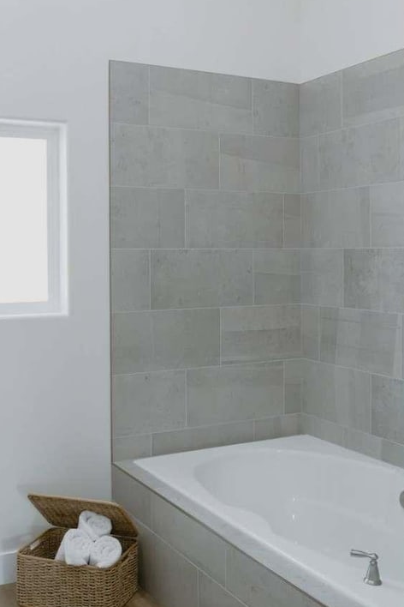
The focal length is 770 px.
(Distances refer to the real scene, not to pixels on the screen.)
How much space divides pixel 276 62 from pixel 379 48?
23.2 inches

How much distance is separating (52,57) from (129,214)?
0.70 m

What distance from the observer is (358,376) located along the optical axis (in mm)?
3335

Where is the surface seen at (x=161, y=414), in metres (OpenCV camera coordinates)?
(-0.18, 0.49, 3.37)

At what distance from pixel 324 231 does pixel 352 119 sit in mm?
509

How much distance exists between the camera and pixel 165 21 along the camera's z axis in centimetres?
333

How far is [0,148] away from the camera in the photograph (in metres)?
3.15

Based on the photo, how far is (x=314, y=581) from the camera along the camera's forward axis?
210 centimetres

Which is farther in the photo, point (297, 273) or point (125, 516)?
point (297, 273)

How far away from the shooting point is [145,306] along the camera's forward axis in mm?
3316

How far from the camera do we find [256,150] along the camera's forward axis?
140 inches

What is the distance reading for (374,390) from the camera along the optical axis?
3.24m

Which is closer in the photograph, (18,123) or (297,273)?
(18,123)

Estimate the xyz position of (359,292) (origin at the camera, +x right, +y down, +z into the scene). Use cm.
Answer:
(67, -5, 331)

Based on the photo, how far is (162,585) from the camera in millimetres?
2864

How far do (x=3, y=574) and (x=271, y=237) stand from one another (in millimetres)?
1873

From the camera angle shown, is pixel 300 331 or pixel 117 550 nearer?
pixel 117 550

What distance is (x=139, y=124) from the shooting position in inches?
129

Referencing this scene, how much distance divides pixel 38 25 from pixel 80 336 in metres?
1.26

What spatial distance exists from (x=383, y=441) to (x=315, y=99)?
1.57 metres

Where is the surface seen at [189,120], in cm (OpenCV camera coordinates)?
(-5, -80, 338)
